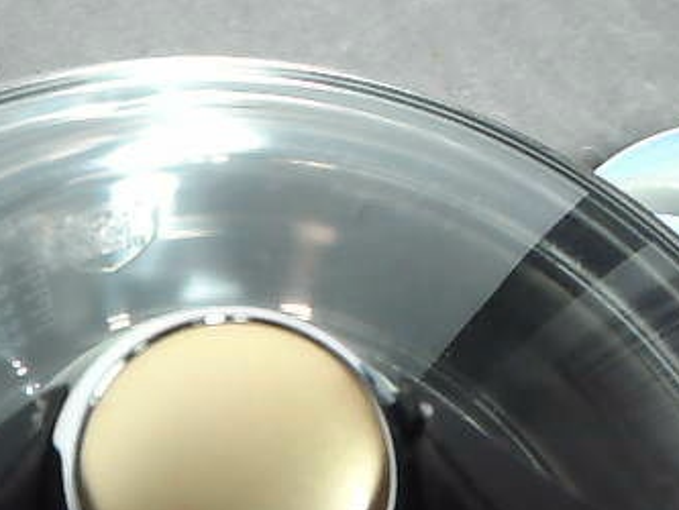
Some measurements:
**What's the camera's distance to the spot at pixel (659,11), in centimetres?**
45.5 centimetres

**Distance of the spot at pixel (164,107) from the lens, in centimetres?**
21.6 centimetres

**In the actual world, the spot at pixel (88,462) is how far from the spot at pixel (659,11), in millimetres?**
410 millimetres

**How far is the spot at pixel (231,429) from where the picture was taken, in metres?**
0.119 metres

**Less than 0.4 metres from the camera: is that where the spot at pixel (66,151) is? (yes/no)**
yes

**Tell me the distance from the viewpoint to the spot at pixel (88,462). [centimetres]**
11.5 centimetres

